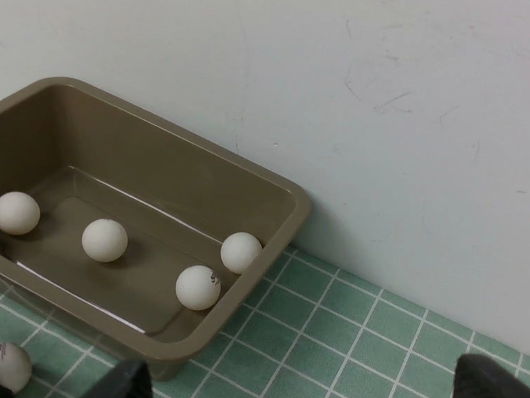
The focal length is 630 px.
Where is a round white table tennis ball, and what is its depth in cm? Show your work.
Position in the image: (197, 288)
Endpoints: (175, 288), (220, 288)
Size in the image = 220 - 175 = 45 px
True size ~ 4.0 cm
Depth = focal length * true size / size in the image = 630 * 4.0 / 45 = 56.0 cm
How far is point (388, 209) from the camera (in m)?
0.574
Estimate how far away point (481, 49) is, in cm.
45.1
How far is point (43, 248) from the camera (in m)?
0.592
